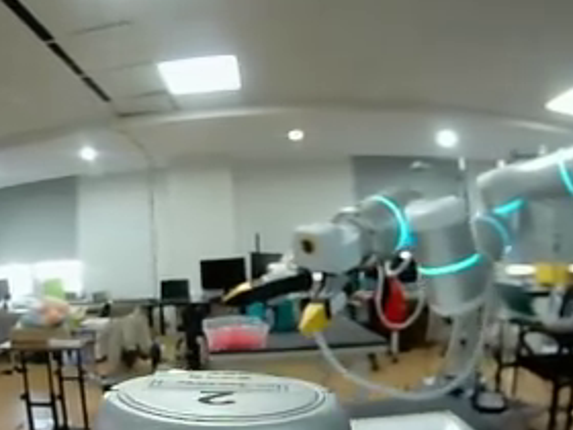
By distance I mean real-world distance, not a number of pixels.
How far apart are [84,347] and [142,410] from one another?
6.898 ft

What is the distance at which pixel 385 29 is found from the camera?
2.838 m

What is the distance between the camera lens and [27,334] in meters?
1.868

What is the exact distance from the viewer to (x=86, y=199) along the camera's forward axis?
4.808 m

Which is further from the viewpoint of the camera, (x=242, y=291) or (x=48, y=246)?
(x=48, y=246)

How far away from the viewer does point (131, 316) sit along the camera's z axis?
3655 millimetres

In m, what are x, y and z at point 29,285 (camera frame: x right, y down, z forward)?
(-3.109, 0.760, 4.566)

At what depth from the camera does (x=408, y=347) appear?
4558 mm

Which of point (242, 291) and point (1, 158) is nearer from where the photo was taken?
point (242, 291)

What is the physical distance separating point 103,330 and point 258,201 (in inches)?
115.23

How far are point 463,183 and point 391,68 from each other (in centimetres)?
213.4

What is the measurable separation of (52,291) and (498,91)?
4084mm

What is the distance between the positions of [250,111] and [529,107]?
2.938m

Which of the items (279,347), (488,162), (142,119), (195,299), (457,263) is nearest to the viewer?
(457,263)

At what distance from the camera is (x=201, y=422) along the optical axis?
64 millimetres

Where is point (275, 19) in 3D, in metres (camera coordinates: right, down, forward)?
(-0.036, -1.307, 2.679)

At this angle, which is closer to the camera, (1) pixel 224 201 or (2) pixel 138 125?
(2) pixel 138 125

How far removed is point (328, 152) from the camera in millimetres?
5136

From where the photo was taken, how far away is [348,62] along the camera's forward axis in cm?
335.2

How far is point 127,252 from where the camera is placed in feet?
15.539

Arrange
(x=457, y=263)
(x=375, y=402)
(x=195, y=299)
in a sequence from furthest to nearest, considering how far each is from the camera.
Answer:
(x=195, y=299)
(x=375, y=402)
(x=457, y=263)

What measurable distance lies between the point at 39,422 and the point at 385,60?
3641 millimetres

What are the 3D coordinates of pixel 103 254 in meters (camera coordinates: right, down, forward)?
(-2.117, 0.418, 4.712)
